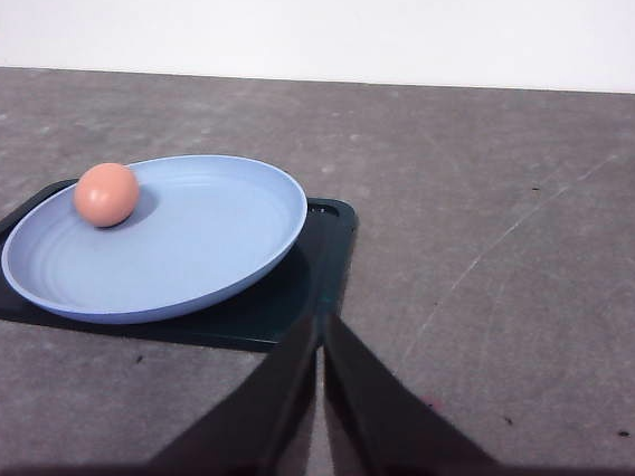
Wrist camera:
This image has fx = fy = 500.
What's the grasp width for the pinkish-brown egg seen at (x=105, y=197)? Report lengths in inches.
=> roughly 1.6 in
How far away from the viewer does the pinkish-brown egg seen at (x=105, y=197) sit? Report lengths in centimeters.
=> roughly 36.4 cm
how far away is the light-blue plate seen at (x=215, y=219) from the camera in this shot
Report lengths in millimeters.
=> roughly 389 mm
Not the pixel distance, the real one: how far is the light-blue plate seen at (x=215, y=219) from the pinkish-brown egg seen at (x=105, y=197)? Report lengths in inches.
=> roughly 3.1 in
